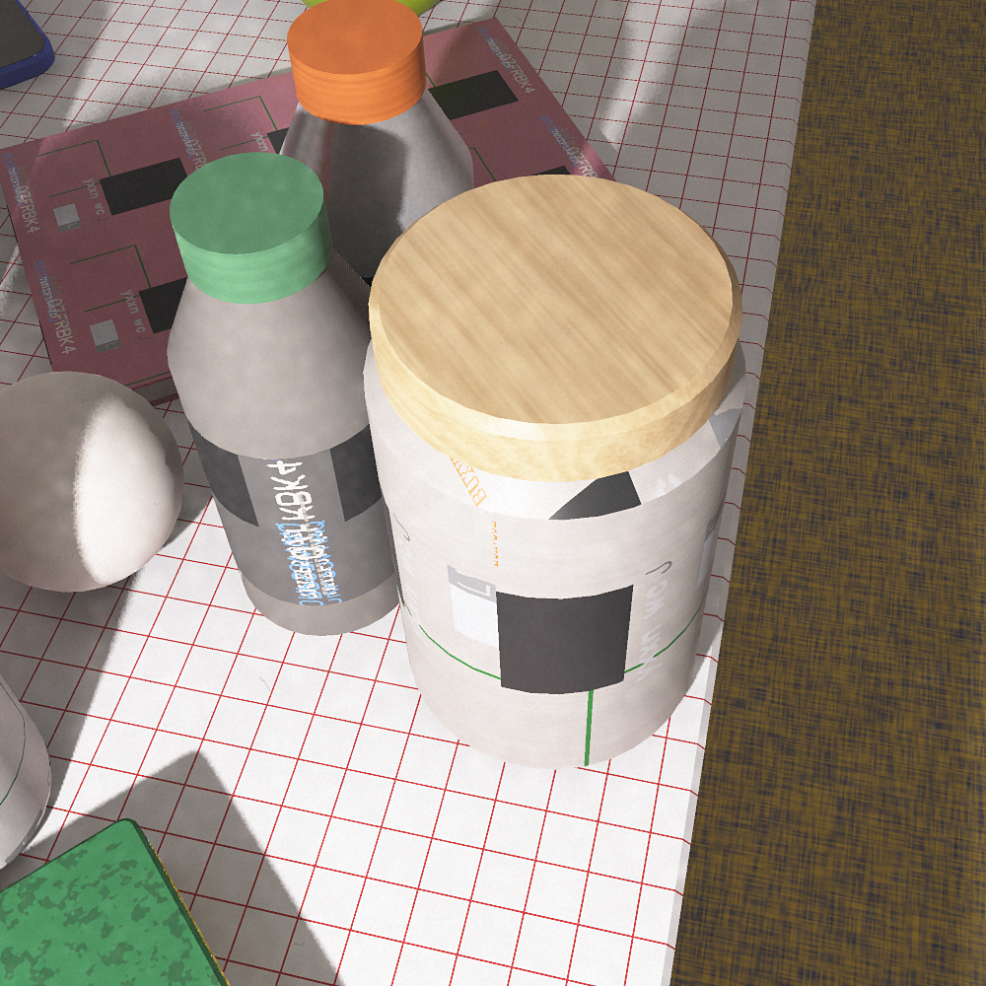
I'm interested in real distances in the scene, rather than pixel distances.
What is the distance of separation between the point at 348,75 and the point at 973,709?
962 mm

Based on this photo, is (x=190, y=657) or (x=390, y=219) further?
(x=190, y=657)

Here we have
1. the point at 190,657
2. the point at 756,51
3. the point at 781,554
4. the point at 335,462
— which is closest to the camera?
the point at 335,462

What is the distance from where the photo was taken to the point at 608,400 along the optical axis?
214mm

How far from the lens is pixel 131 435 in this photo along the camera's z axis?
316 millimetres

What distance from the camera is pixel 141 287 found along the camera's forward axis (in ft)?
1.317

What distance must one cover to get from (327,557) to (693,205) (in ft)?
0.650

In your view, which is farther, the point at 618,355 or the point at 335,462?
the point at 335,462

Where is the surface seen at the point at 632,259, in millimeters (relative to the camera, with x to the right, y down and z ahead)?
(25, -42, 234)

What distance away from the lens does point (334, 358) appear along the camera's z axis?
0.871 feet

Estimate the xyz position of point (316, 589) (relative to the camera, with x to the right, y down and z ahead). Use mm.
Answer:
(-44, 24, 317)

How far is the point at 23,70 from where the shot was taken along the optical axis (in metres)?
0.481

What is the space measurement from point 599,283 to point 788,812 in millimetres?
888

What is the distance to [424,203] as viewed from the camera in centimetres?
30.0

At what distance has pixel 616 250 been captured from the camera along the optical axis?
0.235 m

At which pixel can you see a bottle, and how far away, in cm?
(281,392), 26.4 cm

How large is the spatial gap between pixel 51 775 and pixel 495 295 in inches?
6.64

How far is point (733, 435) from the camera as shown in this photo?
23.7 cm
